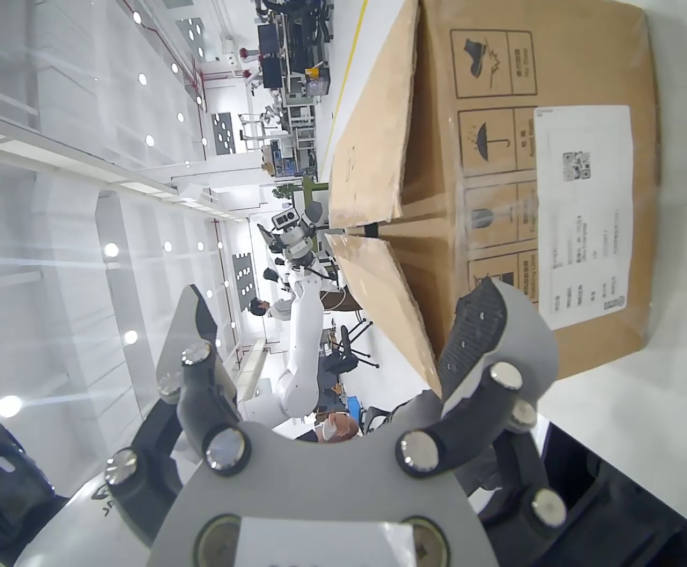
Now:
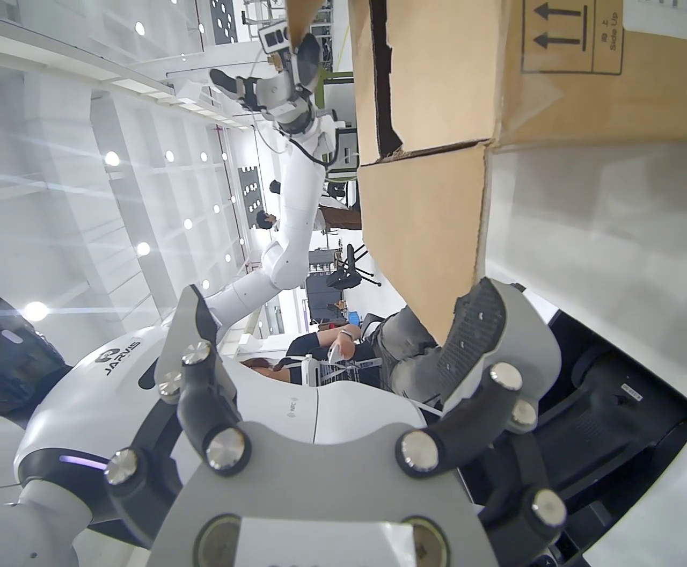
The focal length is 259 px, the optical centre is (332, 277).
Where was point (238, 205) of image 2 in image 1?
[231, 289]
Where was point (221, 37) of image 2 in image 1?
[221, 149]
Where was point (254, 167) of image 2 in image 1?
[248, 254]
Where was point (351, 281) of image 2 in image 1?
[347, 364]
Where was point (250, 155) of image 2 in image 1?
[244, 243]
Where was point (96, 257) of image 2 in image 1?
[81, 349]
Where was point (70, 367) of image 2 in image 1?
[62, 500]
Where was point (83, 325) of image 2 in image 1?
[56, 423]
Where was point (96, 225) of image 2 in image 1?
[85, 315]
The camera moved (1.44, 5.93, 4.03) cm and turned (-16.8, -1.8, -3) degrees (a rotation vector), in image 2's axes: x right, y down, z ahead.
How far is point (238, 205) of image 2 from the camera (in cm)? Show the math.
Same point in image 1: (231, 289)
Lens distortion: small
Corrected for the turn = (231, 289) rotated by (16.8, 1.8, 3) degrees = (239, 207)
Parallax in y = 207 - 205 = 2 px, too small to triangulate
Depth by eye ≈ 687.4 cm
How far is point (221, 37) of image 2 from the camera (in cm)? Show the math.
Same point in image 1: (221, 149)
Lens distortion: too large to triangulate
Depth by eye ≈ 492.8 cm
